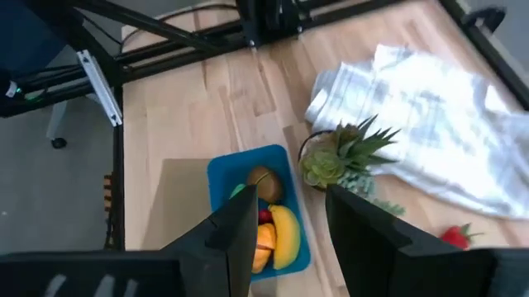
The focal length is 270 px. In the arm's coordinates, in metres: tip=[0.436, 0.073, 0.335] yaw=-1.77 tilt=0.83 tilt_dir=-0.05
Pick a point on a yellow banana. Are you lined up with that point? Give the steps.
Yellow banana: at (285, 221)
Spot straight below the gripper: (311, 255)
Offset right in the image ≈ -0.036 m
Offset up in the image ≈ 0.049 m
Image right, in the arm's axes = (cos(yaw), sin(yaw)) = (cos(-1.77), sin(-1.77)) = (-0.198, -0.980)
Image up, in the arm's axes = (-sin(yaw), cos(yaw)) = (0.980, -0.198)
Move = offset right · image right + offset up · image up = -0.036 · (-0.198, -0.980) + 0.049 · (0.980, -0.198) = (0.055, 0.026) m
Target = tip + move = (0.436, 0.073) + (0.055, 0.026) = (0.491, 0.099) m
Length of the move = √(0.055² + 0.026²) = 0.061 m
Lined up (within 0.02 m)? 0.061 ≥ 0.02, so no
